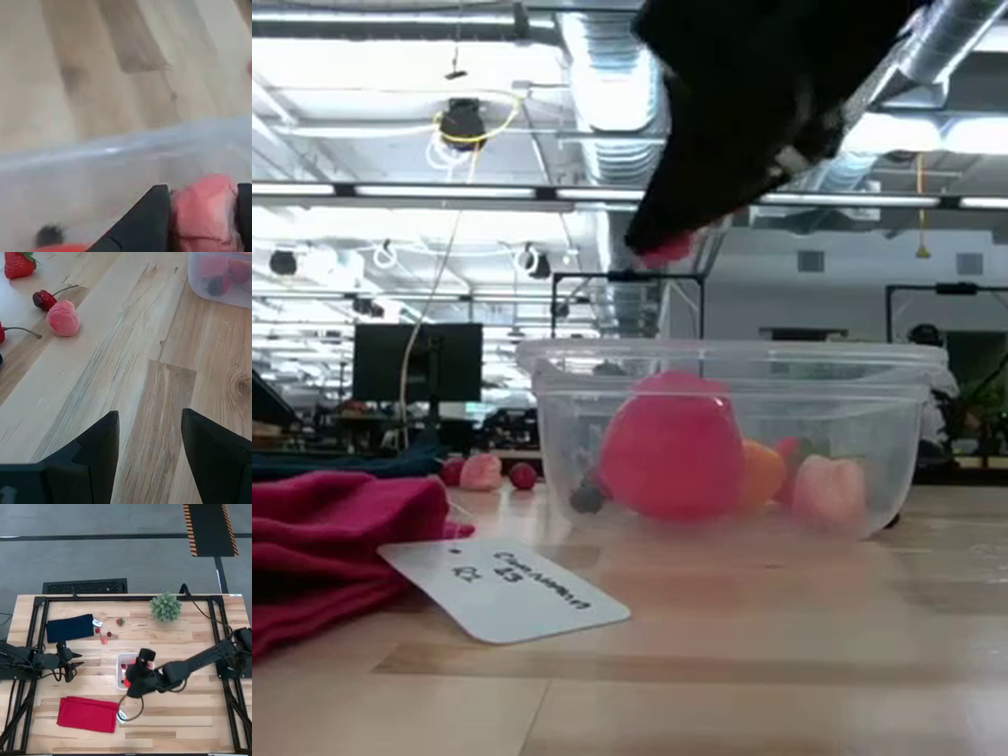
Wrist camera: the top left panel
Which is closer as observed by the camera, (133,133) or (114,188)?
(114,188)

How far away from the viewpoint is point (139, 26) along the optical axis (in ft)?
1.030

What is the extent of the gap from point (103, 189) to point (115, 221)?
21mm

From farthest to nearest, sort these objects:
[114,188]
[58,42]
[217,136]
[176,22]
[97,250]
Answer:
[176,22]
[58,42]
[114,188]
[217,136]
[97,250]

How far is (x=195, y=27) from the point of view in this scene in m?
0.328

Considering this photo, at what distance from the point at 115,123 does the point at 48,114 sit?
44 millimetres

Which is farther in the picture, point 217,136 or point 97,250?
point 217,136

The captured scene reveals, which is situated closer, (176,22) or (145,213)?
(145,213)

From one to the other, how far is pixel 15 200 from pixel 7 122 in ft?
0.166

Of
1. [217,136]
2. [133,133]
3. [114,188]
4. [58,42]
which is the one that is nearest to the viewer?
[217,136]

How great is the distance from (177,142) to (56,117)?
98mm

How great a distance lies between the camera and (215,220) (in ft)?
0.293

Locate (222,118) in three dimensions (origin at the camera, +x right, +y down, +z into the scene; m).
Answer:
(0.074, -0.005, 0.291)

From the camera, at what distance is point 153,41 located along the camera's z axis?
310 millimetres

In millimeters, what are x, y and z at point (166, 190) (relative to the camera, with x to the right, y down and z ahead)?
(11, 17, 100)

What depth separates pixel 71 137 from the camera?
0.254 meters

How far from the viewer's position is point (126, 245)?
6.9 centimetres

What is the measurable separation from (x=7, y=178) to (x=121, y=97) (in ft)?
0.430

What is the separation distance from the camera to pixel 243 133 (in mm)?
203

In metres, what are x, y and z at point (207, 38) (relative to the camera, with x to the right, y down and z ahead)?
(0.070, -0.074, 0.326)

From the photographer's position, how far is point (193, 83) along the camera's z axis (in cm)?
30.0

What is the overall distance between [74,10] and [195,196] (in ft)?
0.796

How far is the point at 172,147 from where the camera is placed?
194mm
